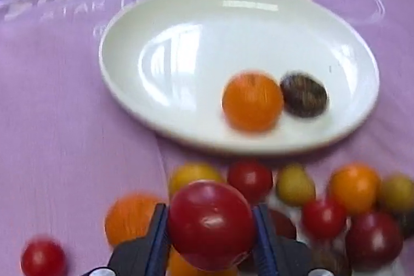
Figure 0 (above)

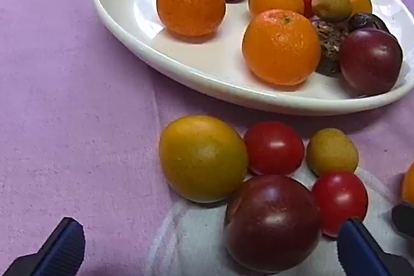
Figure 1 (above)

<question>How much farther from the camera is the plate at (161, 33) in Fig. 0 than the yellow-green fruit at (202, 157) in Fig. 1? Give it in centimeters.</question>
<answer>20.0 centimetres.</answer>
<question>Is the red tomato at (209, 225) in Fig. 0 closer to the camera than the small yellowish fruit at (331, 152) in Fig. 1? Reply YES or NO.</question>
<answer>YES.</answer>
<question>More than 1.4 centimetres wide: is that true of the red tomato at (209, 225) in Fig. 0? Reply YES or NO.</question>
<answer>YES.</answer>
